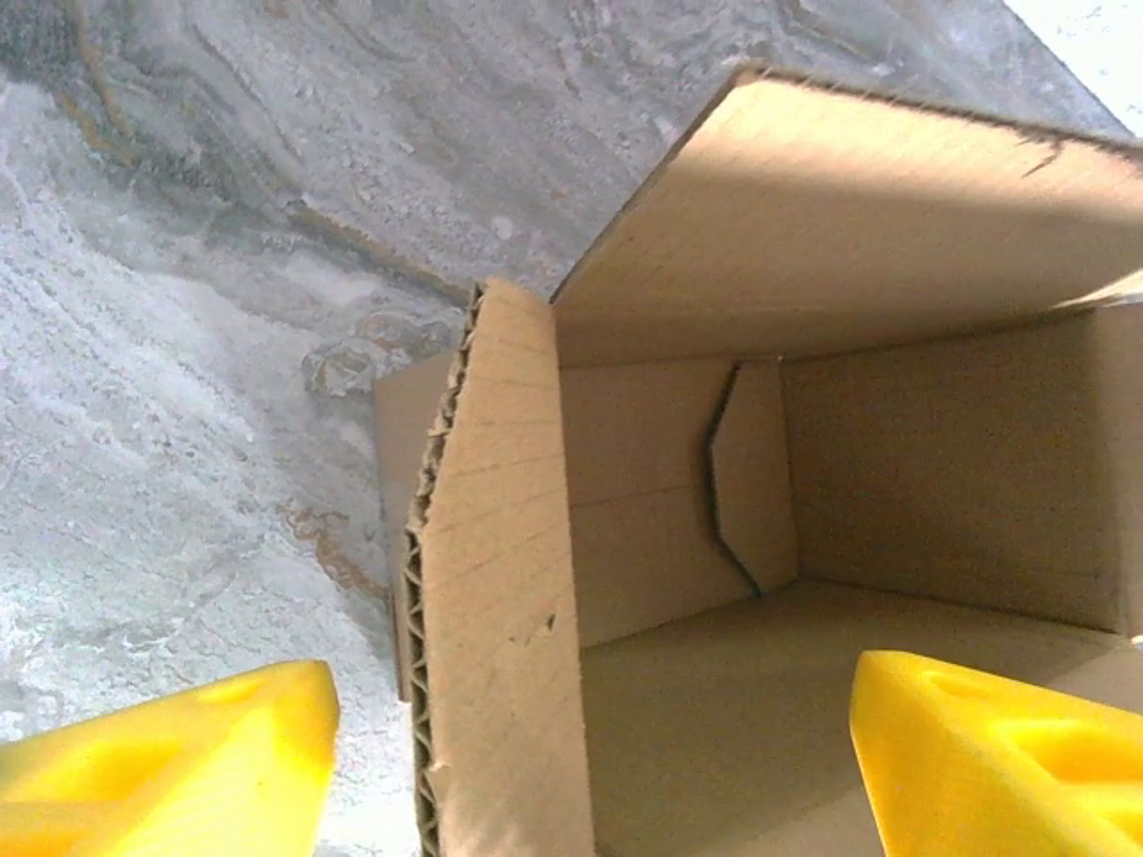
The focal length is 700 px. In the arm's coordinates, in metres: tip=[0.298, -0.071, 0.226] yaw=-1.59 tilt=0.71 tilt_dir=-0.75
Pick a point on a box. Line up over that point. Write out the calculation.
Box: at (815, 420)
Where the gripper would land: (323, 546)
Offset right in the image ≈ 0.244 m
Offset up in the image ≈ 0.057 m
Image right, in the arm's axes = (cos(yaw), sin(yaw)) = (cos(-1.59), sin(-1.59)) = (-0.019, -1.000)
Image up, in the arm's axes = (-sin(yaw), cos(yaw)) = (1.000, -0.019)
Move = offset right × image right + offset up × image up = 0.244 × (-0.019, -1.000) + 0.057 × (1.000, -0.019) = (0.052, -0.245) m
Target = tip + move = (0.298, -0.071) + (0.052, -0.245) = (0.350, -0.316) m
Length of the move = √(0.052² + (-0.245)²) = 0.250 m
Lined up before the move (within 0.02 m)? 0.250 ≥ 0.02, so no
